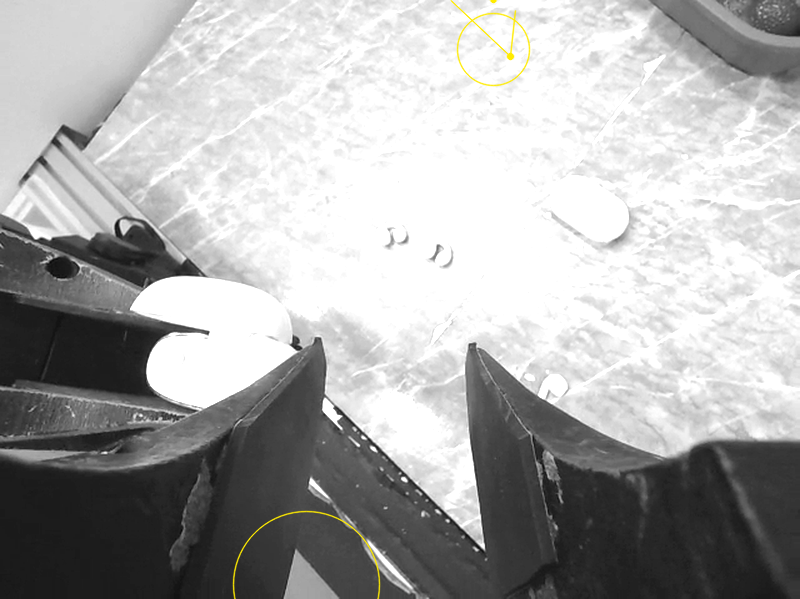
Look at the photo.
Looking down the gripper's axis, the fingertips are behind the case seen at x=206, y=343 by 0.7 centimetres.
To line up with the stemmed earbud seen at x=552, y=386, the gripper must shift right.
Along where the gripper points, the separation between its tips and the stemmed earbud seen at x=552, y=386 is 11.8 centimetres.
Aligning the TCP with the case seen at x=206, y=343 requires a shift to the left.
